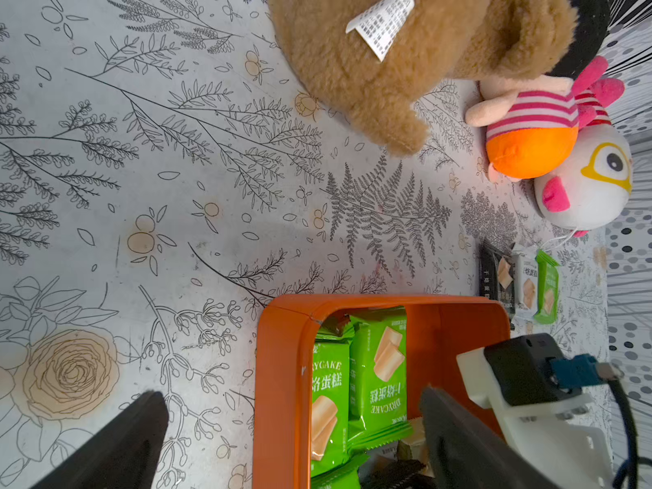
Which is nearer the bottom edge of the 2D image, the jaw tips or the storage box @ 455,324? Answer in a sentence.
The jaw tips are nearer the bottom of the 2D image than the storage box @ 455,324.
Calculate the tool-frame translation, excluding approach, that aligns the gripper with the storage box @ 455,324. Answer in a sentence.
In the end effector's frame, pointing the fingers straight at the storage box @ 455,324 calls for a shift of 6 inches to the right and 3 inches down.
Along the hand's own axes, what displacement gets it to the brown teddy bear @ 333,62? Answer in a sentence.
The hand-frame displacement from the fingertips to the brown teddy bear @ 333,62 is 1 inch to the right, 4 inches up and 5 inches forward.
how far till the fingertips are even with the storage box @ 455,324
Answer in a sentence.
Along the tool axis, the storage box @ 455,324 sits beyond the tool tip by 5 inches.
